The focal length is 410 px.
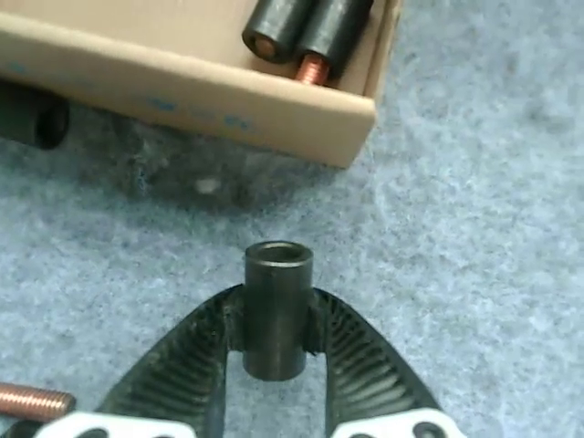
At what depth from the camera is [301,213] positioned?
145mm

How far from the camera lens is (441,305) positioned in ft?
0.464

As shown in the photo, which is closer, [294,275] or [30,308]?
[294,275]

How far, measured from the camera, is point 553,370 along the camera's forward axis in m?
0.139

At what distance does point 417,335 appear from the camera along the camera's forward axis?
0.460 feet

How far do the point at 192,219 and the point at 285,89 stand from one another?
0.067 m

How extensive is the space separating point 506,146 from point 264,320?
106 mm

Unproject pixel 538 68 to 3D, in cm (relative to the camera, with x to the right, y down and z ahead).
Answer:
(8.7, -5.5, 15.1)

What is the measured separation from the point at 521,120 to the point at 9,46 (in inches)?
6.33

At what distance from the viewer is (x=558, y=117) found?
0.149 meters

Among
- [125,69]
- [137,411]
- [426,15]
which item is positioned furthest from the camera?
[426,15]

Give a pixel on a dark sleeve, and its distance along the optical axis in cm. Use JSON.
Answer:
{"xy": [276, 275], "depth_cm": 10.4}

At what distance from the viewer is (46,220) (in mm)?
145

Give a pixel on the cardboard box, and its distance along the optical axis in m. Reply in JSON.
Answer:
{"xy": [211, 104], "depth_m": 0.113}

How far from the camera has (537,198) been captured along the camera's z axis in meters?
0.146

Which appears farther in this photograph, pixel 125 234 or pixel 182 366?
pixel 125 234

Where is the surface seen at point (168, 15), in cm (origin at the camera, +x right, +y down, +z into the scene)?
(-4.9, -7.5, 15.2)

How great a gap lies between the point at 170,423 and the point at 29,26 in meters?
0.095

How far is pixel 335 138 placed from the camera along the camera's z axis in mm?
116
